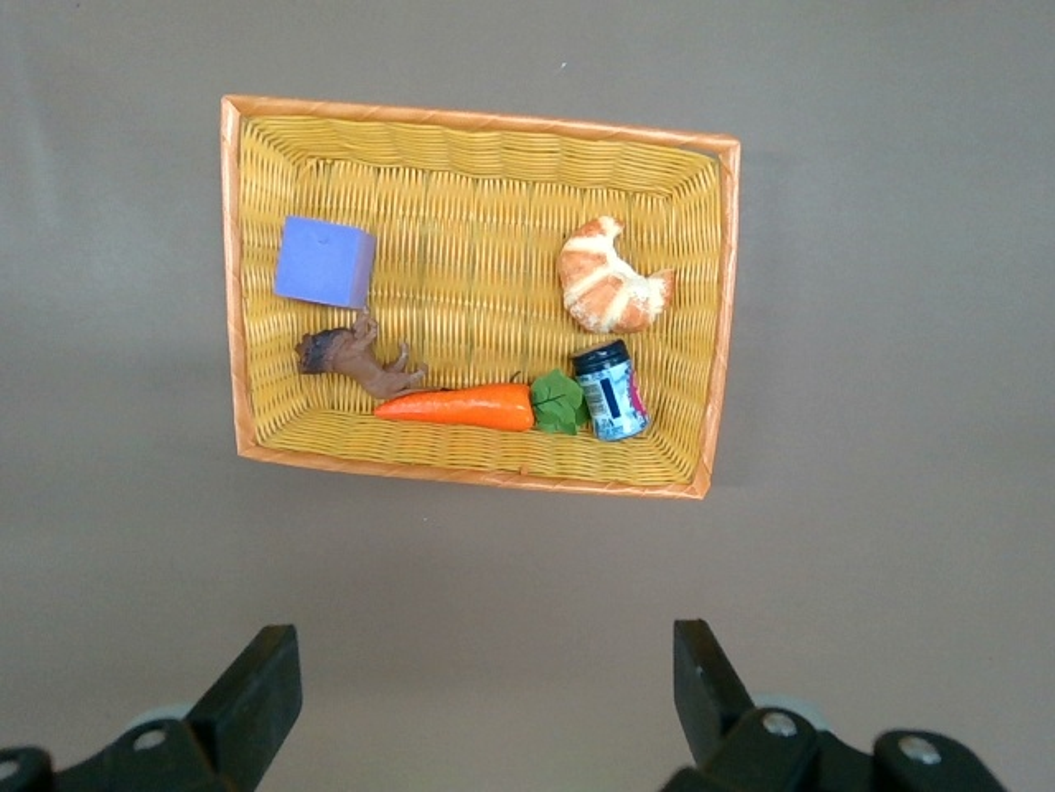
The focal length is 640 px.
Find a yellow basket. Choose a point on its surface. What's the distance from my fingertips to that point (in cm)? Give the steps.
Where the fingertips would meet: pixel (489, 631), depth: about 16.4 cm
Yellow basket: pixel (470, 198), depth: about 53.8 cm
Ahead = object depth - fingertip depth = 53.8 - 16.4 = 37.4 cm
Right of the fingertips: about -4.1 cm
Down from the fingertips: about -22.8 cm
Total distance = sqrt(ahead^2 + right^2 + down^2) = sqrt(37.4^2 + (-4.1)^2 + (-22.8)^2) = 44.0 cm
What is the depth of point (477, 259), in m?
0.547
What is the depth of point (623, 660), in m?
0.614
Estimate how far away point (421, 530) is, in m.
0.592
